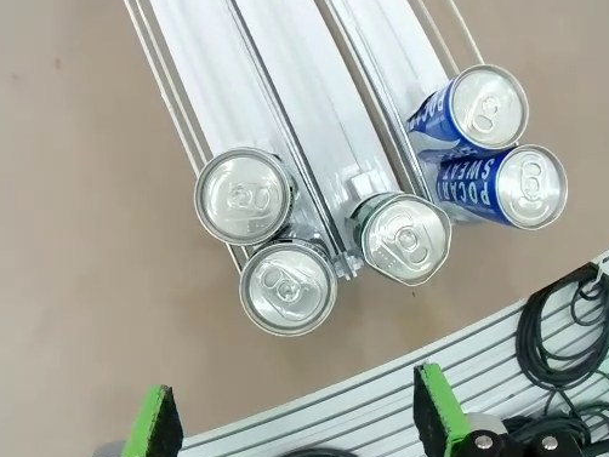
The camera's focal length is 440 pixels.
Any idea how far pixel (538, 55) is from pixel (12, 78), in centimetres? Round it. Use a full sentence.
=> A straight line from pixel (538, 55) to pixel (12, 78) would be 54 cm long.
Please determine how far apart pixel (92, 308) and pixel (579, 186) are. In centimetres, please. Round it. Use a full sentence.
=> Pixel (92, 308) and pixel (579, 186) are 50 cm apart.
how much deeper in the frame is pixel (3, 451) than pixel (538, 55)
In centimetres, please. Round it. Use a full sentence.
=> The front-to-back separation from pixel (538, 55) back to pixel (3, 451) is 6 cm.
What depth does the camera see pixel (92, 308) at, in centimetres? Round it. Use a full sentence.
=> The scene depth at pixel (92, 308) is 40 cm.
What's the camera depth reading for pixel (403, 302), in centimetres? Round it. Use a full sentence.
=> The picture puts pixel (403, 302) at a depth of 39 cm.
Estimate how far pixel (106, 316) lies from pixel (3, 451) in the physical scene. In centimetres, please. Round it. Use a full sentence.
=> The distance of pixel (3, 451) from pixel (106, 316) is about 28 cm.
